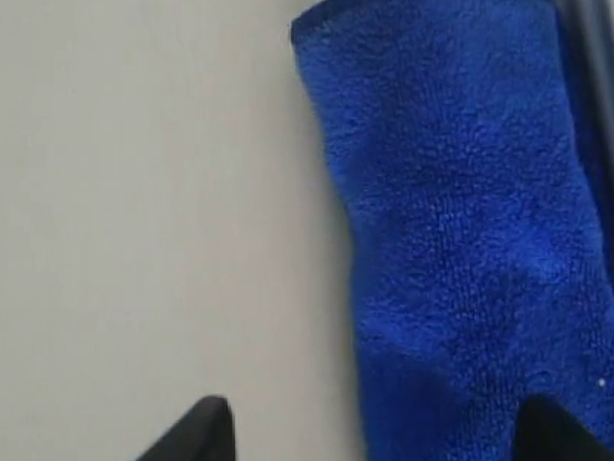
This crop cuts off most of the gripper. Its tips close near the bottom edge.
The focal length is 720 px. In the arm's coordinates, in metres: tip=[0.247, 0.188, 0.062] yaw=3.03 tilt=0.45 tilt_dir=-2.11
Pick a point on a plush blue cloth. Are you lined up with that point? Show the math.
Plush blue cloth: pixel (482, 300)
Spot straight below the gripper: (319, 389)
Gap right in the picture ≈ 0.028 m
Gap up in the picture ≈ 0.024 m
Picture right, in the arm's axes = (cos(yaw), sin(yaw)) = (cos(3.03), sin(3.03)) = (-0.994, 0.111)
Picture up, in the arm's axes = (-sin(yaw), cos(yaw)) = (-0.111, -0.994)
Move = gap right × picture right + gap up × picture up = 0.028 × (-0.994, 0.111) + 0.024 × (-0.111, -0.994) = (-0.030, -0.021) m
Target = tip + move = (0.247, 0.188) + (-0.030, -0.021) = (0.217, 0.167) m
Distance to move = √((-0.030)² + (-0.021)²) = 0.037 m
Lined up (within 0.02 m)? 0.037 ≥ 0.02, so no
